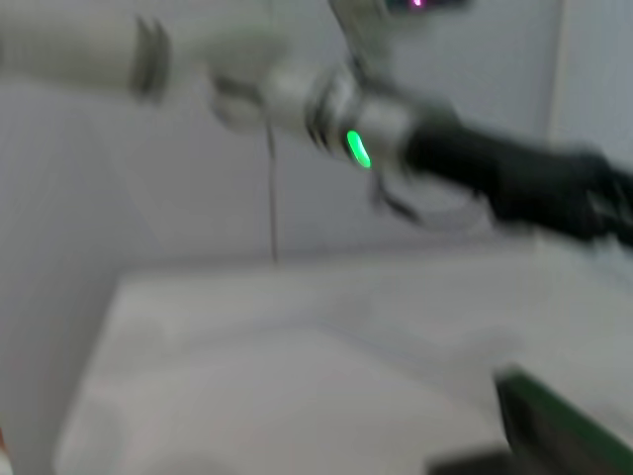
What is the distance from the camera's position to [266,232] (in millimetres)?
771
